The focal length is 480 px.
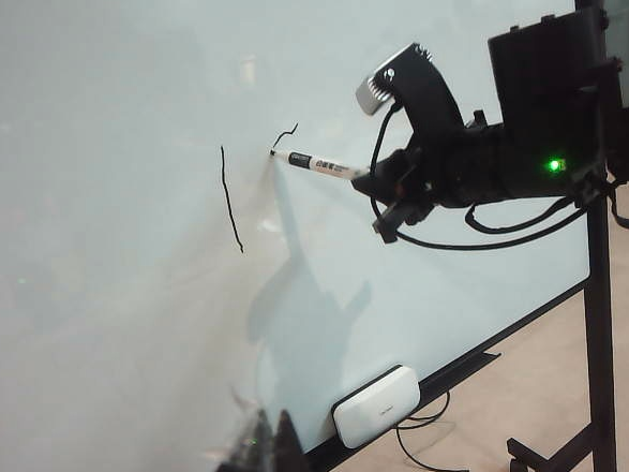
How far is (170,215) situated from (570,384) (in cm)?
154.3

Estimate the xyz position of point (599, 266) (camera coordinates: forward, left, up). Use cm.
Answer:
(87.2, -51.0, -5.5)

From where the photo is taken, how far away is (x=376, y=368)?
26.26 inches

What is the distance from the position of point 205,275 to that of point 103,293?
0.330ft

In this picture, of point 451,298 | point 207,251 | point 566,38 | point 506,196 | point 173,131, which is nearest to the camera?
point 566,38

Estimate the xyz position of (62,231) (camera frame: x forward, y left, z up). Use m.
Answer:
(0.451, 0.231, 0.004)

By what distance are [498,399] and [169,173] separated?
146.7 cm

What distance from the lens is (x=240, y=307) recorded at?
1.811 feet

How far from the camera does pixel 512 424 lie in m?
1.490

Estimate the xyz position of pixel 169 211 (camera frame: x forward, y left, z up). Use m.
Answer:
(0.494, 0.147, 0.024)

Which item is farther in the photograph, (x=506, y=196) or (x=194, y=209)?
(x=194, y=209)

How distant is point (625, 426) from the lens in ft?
4.499

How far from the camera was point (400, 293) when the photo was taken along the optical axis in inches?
26.14

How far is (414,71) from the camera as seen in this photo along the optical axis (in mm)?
363

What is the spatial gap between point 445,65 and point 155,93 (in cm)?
37.1

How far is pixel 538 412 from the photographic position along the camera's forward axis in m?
1.505

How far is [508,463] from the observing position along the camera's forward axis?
1.359 meters

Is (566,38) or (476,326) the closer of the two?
(566,38)

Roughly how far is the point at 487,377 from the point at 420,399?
114.7cm

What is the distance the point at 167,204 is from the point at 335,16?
27.9cm

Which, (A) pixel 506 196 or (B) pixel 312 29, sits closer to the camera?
(A) pixel 506 196

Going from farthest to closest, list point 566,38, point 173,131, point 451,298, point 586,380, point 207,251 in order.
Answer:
point 586,380
point 451,298
point 207,251
point 173,131
point 566,38

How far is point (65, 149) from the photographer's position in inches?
17.31
